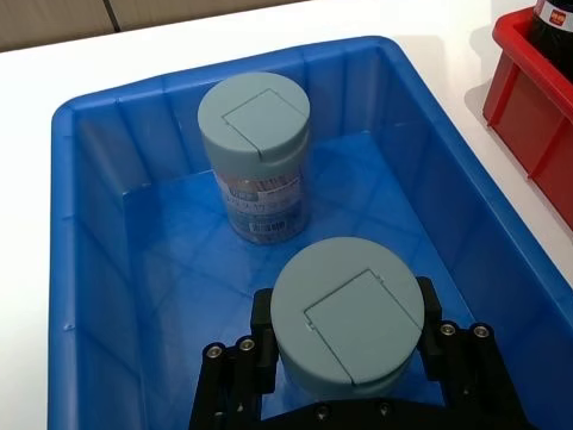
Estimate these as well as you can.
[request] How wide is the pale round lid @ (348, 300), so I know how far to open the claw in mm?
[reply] 50
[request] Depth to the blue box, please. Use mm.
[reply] 234
